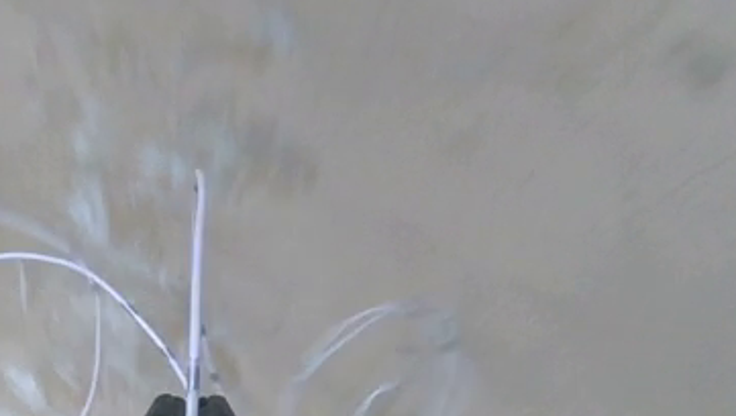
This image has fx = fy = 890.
**Question:** What's the z-distance of the spot at pixel (443, 382) from the camera? Answer in centimeters.
**Answer:** 33.4 centimetres

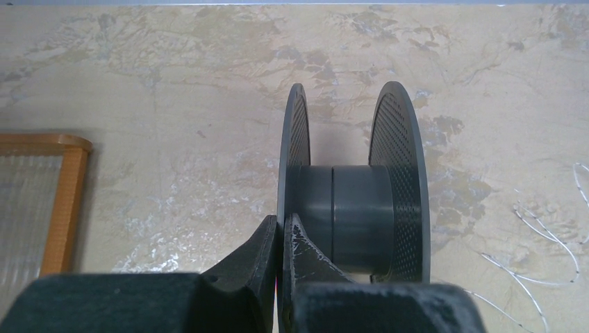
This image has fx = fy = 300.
**Question:** What's the z-distance of the spot at pixel (214, 247) from the camera? Answer in centimeters.
**Answer:** 31.6 centimetres

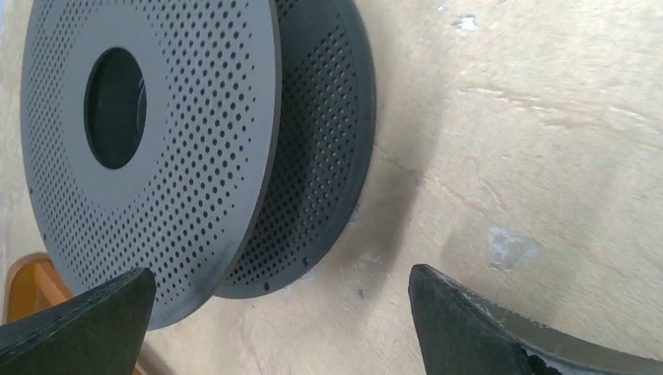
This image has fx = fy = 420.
**Question:** What's the z-distance of the spot at pixel (220, 18) from the camera? Answer in centimeters.
**Answer:** 14.1 centimetres

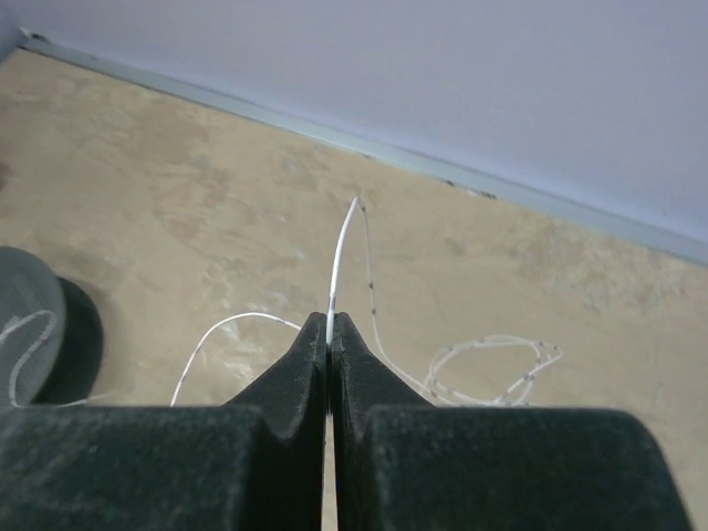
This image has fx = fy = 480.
**Question:** What's the z-distance of the spot at pixel (198, 385) from the camera? Answer in centimeters.
**Answer:** 44.4 centimetres

